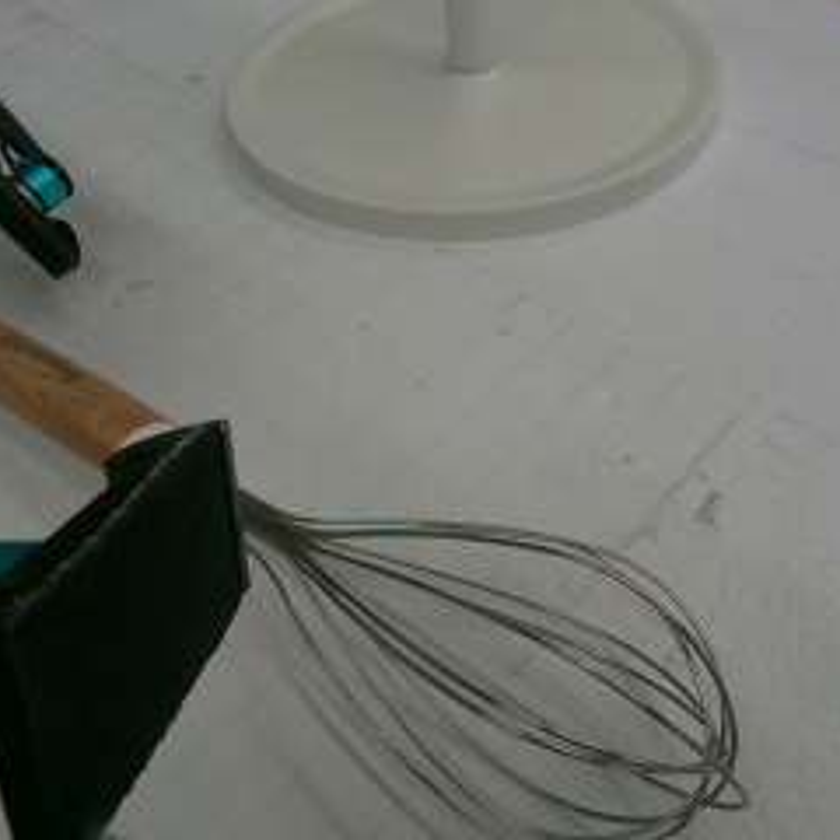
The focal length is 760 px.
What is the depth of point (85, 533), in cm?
6.6
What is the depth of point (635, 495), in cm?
19.6
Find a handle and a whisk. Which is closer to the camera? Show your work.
Handle: pixel (47, 390), depth: about 20.0 cm
Whisk: pixel (516, 659), depth: about 17.0 cm
Compare the depths: 17.0 < 20.0
Closer to the camera: whisk
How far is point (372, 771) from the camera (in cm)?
15.7
